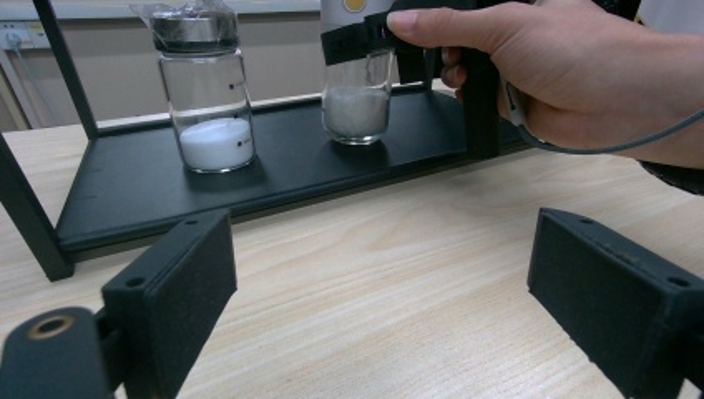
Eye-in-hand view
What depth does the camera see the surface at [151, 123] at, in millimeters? The camera is 354 mm from the surface at [151, 123].
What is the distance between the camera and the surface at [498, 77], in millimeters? It's roughly 235 mm from the lens.
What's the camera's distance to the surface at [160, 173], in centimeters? Somewhere near 26.8 cm.
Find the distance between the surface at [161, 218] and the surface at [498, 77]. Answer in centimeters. That's roughly 22.7 cm.
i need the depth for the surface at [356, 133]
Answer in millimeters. The surface at [356, 133] sits about 303 mm away.
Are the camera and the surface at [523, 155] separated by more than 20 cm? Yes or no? Yes
